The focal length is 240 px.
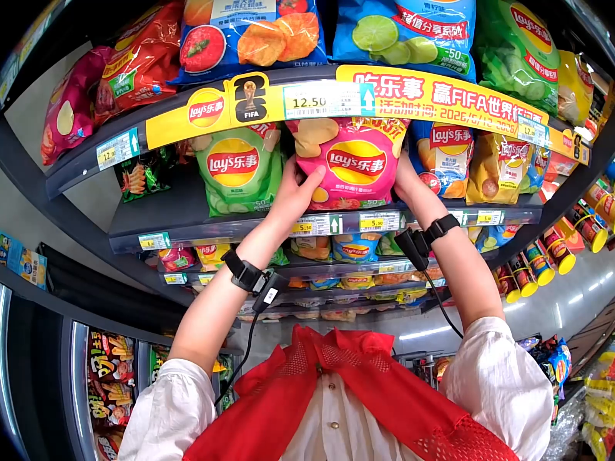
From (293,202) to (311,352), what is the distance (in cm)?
27.1

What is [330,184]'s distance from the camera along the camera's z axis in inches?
13.43

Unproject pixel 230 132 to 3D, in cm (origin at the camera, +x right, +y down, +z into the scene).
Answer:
(-11.0, -14.0, 30.3)

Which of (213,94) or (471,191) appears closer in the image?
(213,94)

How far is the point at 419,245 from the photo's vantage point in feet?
1.074

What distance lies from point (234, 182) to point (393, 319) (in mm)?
1364

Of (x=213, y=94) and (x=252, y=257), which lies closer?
(x=213, y=94)

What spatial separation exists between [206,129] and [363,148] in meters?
0.186

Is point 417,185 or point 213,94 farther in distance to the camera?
point 417,185

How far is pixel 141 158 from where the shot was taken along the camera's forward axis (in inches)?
17.09

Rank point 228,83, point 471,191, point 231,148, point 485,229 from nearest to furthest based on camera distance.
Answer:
point 228,83 → point 231,148 → point 471,191 → point 485,229

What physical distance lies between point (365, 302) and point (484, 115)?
1.016 metres

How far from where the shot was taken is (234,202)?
0.374 metres

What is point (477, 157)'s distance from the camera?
1.180ft

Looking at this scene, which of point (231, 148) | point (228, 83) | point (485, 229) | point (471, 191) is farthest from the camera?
point (485, 229)

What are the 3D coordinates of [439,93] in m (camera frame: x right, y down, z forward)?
(0.147, -0.161, 0.206)

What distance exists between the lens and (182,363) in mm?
230

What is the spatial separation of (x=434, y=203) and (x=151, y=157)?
1.935 feet

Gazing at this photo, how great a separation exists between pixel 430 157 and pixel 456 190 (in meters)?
0.085

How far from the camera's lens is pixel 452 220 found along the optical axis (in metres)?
0.317

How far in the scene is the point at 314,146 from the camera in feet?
0.938

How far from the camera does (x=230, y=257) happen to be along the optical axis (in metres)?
0.313

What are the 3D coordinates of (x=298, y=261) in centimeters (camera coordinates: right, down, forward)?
(-2.4, 8.4, 64.1)
